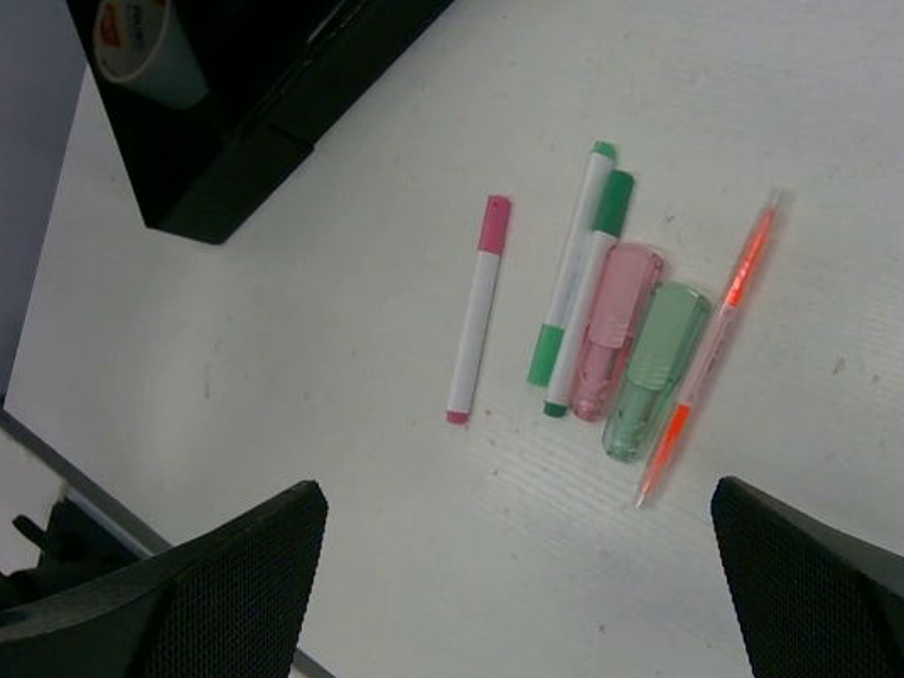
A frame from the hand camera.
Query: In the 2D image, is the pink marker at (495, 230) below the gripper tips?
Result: no
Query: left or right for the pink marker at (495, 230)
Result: left
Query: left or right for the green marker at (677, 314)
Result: right
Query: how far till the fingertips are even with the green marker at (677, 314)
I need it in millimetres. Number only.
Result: 139
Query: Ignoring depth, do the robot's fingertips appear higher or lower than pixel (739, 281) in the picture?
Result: lower
